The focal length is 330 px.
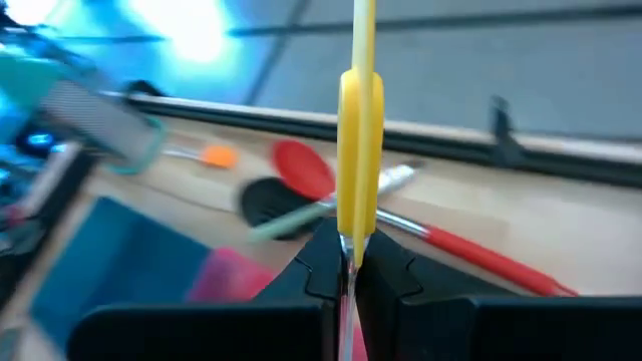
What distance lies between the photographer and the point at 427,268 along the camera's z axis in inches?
2.79

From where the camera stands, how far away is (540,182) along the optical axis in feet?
1.021

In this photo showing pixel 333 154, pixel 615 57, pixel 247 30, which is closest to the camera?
pixel 333 154

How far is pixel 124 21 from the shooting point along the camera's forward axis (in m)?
3.126

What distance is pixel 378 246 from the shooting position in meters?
0.082

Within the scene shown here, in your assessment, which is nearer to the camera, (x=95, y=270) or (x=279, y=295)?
(x=279, y=295)

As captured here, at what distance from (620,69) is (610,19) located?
0.246 metres

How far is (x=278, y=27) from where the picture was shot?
2.150m

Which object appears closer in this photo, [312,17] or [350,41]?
[350,41]

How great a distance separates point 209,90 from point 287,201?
197.9 cm

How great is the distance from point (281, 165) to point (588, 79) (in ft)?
4.313

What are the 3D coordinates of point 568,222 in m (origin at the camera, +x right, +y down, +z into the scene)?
(0.222, 0.040, 0.288)

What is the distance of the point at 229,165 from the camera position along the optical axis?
49.9cm

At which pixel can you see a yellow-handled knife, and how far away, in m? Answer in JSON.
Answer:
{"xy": [360, 150], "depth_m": 0.076}

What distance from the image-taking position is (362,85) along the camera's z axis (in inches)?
2.88

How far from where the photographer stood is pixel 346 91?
0.245 ft

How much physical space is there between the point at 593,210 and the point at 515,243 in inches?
2.76

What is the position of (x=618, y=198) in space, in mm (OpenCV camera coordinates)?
(259, 18, 280)
